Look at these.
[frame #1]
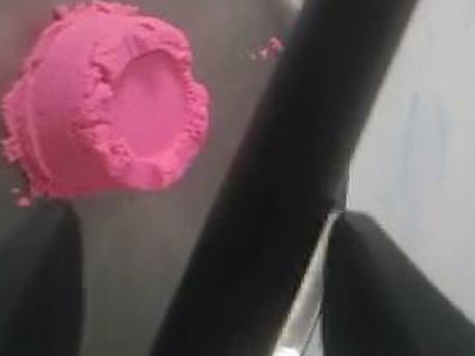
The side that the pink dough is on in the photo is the left.
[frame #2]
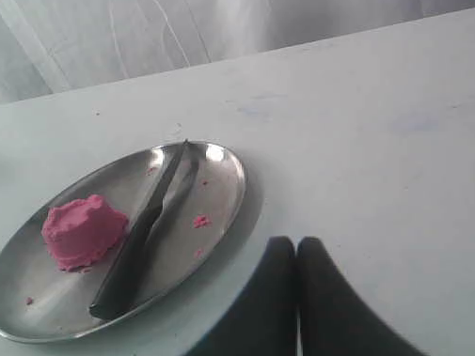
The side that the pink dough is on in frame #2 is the left.
